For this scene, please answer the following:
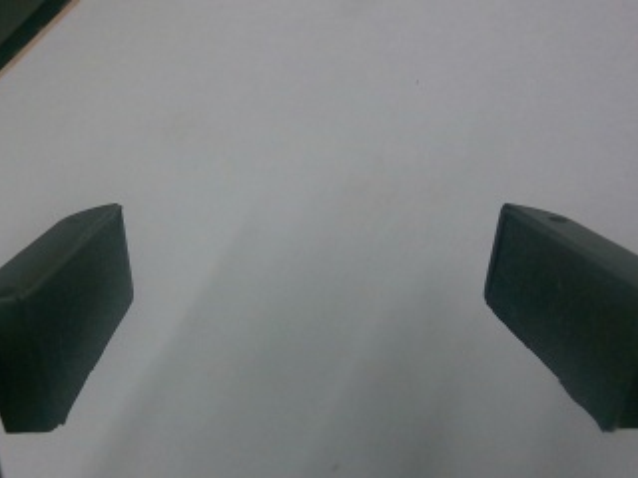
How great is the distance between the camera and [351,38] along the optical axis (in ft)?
0.79

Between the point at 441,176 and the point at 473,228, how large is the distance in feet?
0.09

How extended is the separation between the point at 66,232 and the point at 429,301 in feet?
0.38

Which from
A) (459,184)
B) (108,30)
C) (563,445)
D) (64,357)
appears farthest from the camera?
(108,30)

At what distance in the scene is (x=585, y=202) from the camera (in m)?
0.16

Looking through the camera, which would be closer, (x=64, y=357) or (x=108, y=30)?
(x=64, y=357)

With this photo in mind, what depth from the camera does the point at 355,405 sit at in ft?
0.47

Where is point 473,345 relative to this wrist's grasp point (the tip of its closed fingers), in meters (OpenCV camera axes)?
(0.050, 0.028, 0.031)

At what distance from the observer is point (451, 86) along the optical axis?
8.03 inches

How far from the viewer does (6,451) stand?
0.16 m

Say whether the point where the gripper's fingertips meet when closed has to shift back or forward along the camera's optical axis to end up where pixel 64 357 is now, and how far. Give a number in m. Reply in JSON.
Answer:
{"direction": "back", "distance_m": 0.044}

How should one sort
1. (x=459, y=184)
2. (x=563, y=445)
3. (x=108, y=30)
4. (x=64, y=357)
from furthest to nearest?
(x=108, y=30) → (x=459, y=184) → (x=563, y=445) → (x=64, y=357)

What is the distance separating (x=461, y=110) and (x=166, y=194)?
14.4 cm

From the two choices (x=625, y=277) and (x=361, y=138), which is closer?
(x=625, y=277)

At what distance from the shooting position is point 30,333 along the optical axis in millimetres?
61

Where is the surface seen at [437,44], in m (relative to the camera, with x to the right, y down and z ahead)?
(0.058, -0.097, 0.220)

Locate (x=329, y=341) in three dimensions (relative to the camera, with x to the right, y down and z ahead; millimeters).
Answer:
(4, 37, 155)

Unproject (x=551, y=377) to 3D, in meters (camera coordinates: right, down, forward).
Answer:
(0.069, 0.041, 0.135)

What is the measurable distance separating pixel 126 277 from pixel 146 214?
12.1 centimetres

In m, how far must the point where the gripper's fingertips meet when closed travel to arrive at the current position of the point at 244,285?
0.07

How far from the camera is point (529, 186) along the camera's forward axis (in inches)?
6.65

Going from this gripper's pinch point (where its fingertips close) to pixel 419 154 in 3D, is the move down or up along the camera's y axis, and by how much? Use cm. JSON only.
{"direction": "up", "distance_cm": 4.3}

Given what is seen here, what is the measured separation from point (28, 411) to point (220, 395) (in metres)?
0.10

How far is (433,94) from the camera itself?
20.4cm

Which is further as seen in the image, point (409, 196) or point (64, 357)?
point (409, 196)

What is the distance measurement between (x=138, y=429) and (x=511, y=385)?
0.13 metres

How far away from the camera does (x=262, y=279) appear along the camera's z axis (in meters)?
0.17
